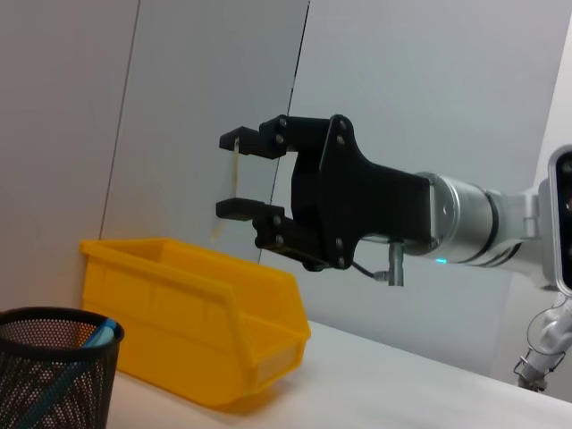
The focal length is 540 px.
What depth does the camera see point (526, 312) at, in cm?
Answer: 240.1 cm
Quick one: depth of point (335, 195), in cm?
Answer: 33.2 cm
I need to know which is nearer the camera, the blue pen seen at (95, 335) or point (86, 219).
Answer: the blue pen seen at (95, 335)
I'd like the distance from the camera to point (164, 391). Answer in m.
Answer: 0.527 m
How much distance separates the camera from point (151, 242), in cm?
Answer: 64.7 cm
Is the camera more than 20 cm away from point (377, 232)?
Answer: yes
